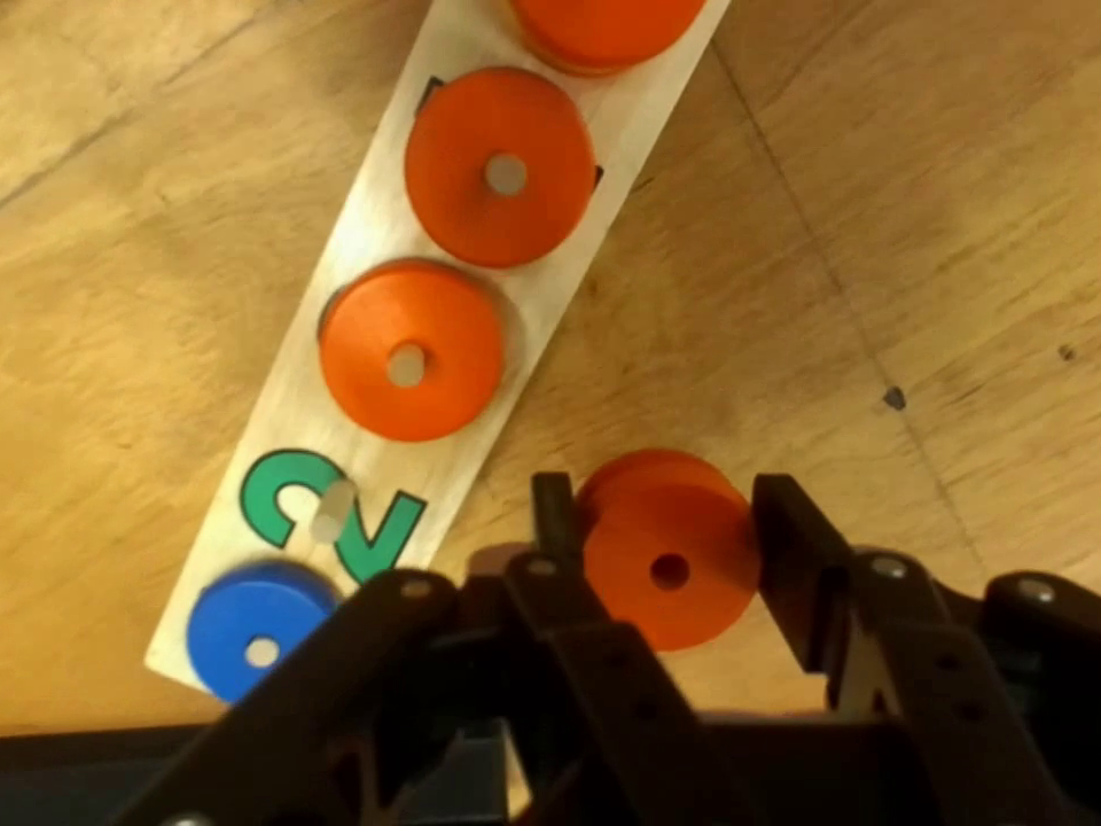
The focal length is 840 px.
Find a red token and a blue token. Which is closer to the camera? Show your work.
Red token: at (671, 613), depth ≈ 16.1 cm
Blue token: at (241, 632), depth ≈ 19.8 cm
Depths: 16.1 < 19.8
Answer: red token
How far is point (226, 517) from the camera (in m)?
0.20
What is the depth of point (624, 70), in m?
0.17
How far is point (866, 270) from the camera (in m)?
0.20
